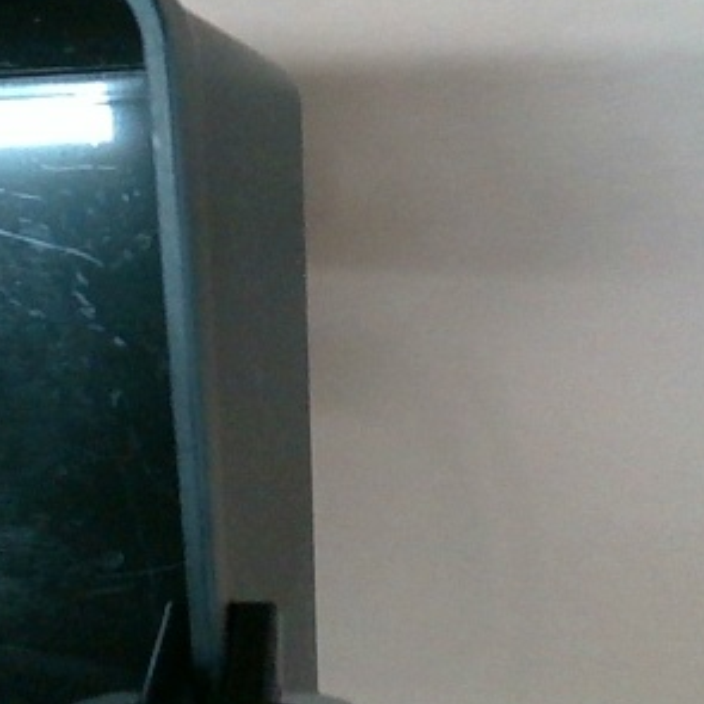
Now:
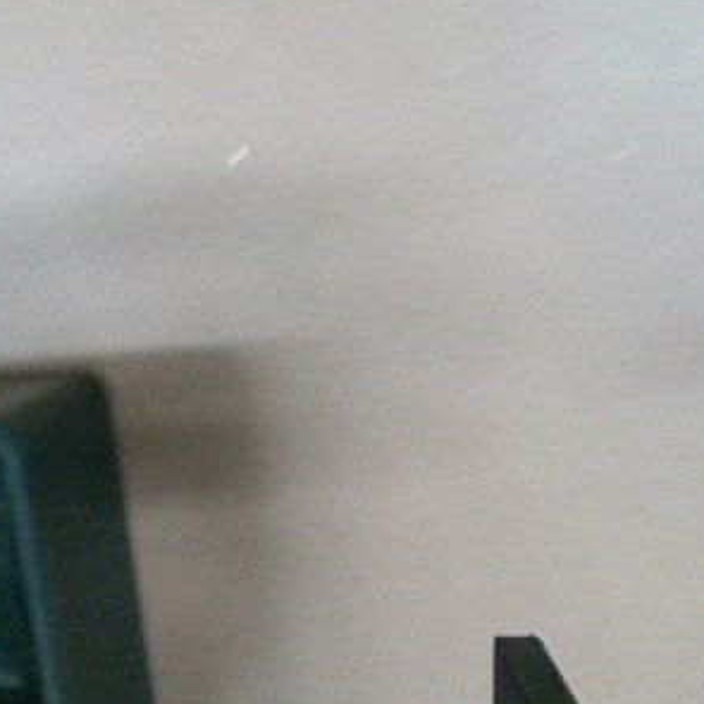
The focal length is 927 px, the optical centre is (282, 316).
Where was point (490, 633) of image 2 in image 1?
[359, 466]
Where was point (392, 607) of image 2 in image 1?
hidden
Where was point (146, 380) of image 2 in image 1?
hidden
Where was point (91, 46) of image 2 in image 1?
out of view
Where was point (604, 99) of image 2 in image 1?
out of view
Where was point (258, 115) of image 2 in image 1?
out of view
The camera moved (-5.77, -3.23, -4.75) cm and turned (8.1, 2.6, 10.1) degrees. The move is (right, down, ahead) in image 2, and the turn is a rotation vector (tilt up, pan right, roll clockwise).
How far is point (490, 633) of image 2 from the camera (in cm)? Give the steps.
Match in image 1: (359, 466)
Lens distortion: small
With the camera's turn undone = (359, 466) rotated by (-8.1, -2.6, -10.1) degrees = (356, 590)
Parallax in x = 356 - 490 = -134 px
Pixels from centre = 356 - 282 = 74 px
Depth = (focal length * move right - pixels from centre * move ahead) / parallax = (927 * (-5.77) - 74 * (-4.75)) / (-134) = (-5348.79 - (-351.5)) / (-134) = -4997.29 / (-134) = 37.3 cm
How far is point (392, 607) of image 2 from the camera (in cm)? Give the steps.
Match in image 1: hidden, so can't triangulate
Estimated depth ~ 38.1 cm
